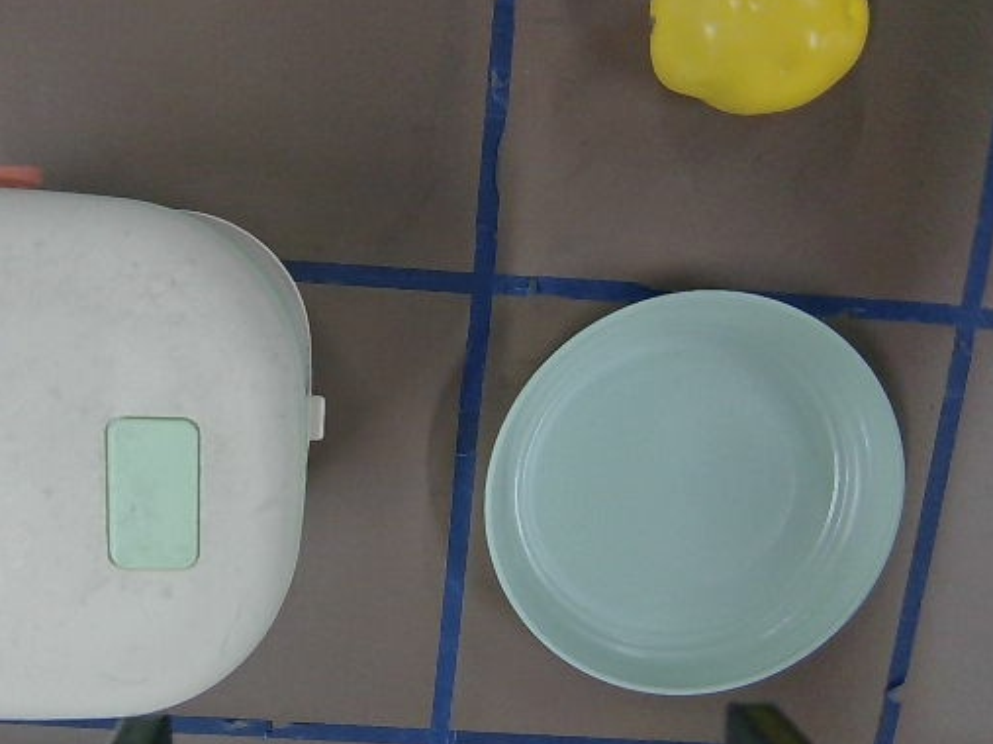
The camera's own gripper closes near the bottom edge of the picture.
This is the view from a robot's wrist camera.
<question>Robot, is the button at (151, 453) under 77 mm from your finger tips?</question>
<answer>Nope.</answer>
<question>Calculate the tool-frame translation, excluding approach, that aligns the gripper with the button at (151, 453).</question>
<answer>75 mm left and 32 mm up.</answer>
